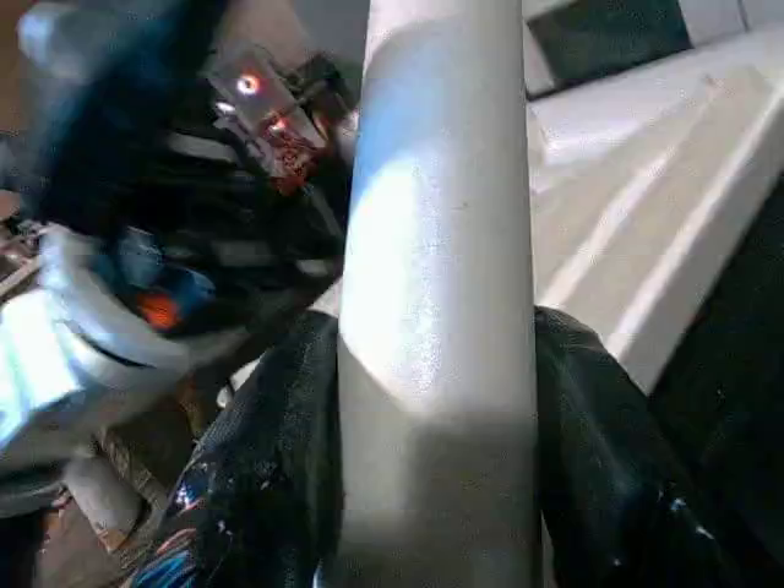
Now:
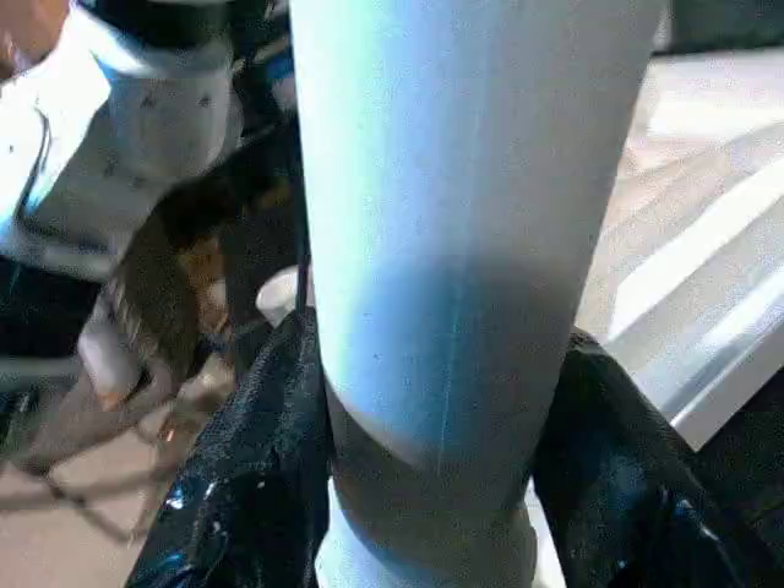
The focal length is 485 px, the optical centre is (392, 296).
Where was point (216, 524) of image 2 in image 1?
on the gripper
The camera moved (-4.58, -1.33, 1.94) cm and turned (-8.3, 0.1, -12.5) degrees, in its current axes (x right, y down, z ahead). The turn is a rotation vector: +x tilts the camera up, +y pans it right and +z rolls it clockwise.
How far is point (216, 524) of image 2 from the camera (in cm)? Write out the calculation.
Match in image 1: it moves with the camera, so can't triangulate
Depth: about 5.7 cm
